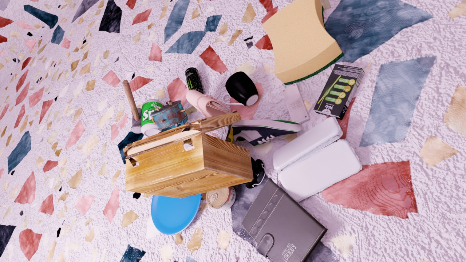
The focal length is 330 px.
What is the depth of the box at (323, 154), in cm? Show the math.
Endpoints: (279, 180), (348, 142)
Real size: about 20.8 cm
Apparent size = sqrt((348 - 279)^2 + (180 - 142)^2) = 79 px
Depth = focal length * real size / apparent size = 330 * 20.8 / 79 = 86.9 cm
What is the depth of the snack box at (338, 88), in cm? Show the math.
Endpoints: (351, 66), (327, 115)
Real size: about 15.2 cm
Apparent size = sqrt((351 - 327)^2 + (115 - 66)^2) = 55 px
Depth = focal length * real size / apparent size = 330 * 15.2 / 55 = 91.2 cm
